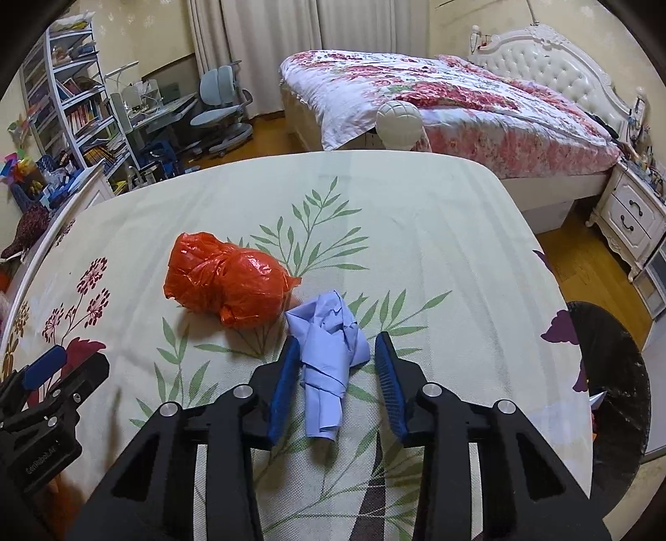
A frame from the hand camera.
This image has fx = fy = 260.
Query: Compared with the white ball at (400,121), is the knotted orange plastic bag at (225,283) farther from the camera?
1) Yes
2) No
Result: 2
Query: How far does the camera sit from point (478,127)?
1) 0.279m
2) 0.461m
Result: 2
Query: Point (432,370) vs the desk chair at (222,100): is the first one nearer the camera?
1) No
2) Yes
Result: 2
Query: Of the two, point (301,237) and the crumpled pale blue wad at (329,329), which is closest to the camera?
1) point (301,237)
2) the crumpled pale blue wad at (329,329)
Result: 2
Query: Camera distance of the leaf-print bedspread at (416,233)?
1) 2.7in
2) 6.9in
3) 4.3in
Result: 2
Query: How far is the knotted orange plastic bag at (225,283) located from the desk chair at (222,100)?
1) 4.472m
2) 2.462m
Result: 2
